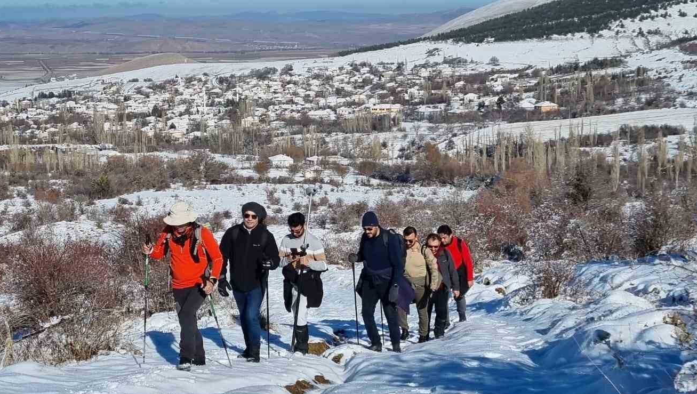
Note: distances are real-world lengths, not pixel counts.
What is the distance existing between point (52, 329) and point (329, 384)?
4148 millimetres

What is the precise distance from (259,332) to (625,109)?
58.6 meters

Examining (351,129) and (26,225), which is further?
(351,129)

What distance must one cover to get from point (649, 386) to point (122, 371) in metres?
4.75

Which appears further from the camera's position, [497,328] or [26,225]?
[26,225]

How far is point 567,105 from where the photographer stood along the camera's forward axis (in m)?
66.0

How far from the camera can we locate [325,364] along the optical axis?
27.3ft

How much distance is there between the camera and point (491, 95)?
7640 centimetres

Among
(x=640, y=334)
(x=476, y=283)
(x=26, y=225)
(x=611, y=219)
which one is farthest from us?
(x=26, y=225)

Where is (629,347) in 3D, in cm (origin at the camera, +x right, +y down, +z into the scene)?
(229, 123, 632)

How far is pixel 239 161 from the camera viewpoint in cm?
4701

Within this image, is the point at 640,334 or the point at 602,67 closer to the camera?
the point at 640,334

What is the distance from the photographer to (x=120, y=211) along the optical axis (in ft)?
83.2

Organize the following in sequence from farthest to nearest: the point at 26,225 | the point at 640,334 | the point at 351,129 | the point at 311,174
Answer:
the point at 351,129 → the point at 311,174 → the point at 26,225 → the point at 640,334

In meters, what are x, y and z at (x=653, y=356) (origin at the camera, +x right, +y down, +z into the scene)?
(2.30, 1.21, 5.86)

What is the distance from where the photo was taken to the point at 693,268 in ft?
18.0

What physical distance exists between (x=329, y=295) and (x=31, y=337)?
7321 millimetres

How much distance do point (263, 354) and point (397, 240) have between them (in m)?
2.07

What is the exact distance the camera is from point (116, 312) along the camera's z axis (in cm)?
987

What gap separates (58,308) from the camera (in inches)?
444

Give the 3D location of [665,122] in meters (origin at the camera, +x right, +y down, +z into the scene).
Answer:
(19.54, -4.57, 47.84)

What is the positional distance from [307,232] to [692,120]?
45.2 meters

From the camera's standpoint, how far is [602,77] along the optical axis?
73.4 meters
